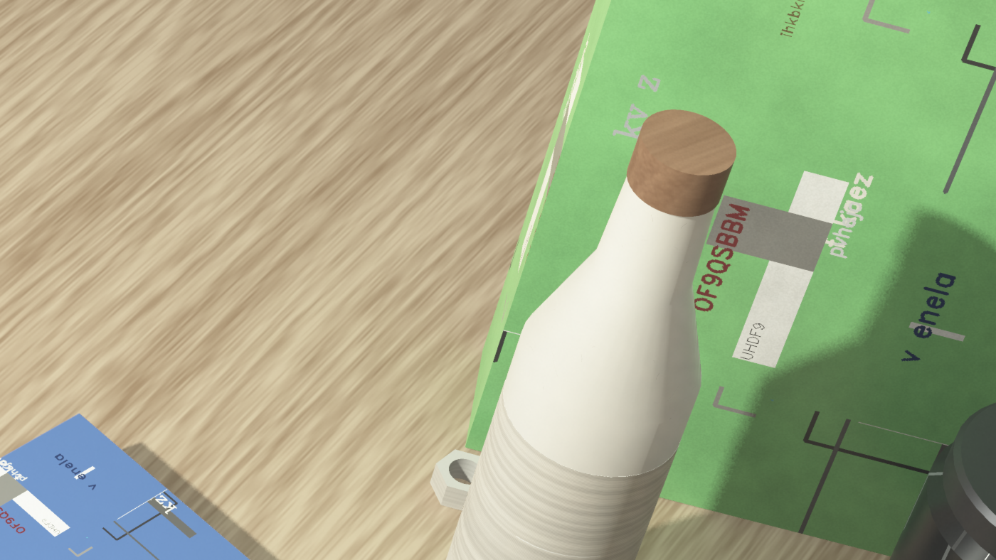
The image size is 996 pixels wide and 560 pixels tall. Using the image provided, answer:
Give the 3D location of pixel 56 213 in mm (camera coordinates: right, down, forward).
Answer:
(-165, -25, 1339)

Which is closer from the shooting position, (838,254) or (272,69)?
(838,254)

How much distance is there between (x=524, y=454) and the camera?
1.14 m

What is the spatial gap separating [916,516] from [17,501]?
0.30m

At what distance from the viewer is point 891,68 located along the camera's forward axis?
3.824ft

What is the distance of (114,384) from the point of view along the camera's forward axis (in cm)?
128.0

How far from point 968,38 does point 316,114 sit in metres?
0.35

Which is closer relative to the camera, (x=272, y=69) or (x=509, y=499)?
(x=509, y=499)

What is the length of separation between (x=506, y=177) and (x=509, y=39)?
89mm

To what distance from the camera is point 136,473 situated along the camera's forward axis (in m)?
1.21

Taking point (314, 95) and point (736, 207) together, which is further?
point (314, 95)

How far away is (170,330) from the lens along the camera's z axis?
1.31 meters

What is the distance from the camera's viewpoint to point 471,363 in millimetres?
1333

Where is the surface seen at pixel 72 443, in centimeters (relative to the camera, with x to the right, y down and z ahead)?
(-14.4, 5.6, 121.4)

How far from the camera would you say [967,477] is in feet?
3.82

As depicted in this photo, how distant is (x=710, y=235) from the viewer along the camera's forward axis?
1220 mm

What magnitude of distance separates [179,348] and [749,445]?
0.21 meters
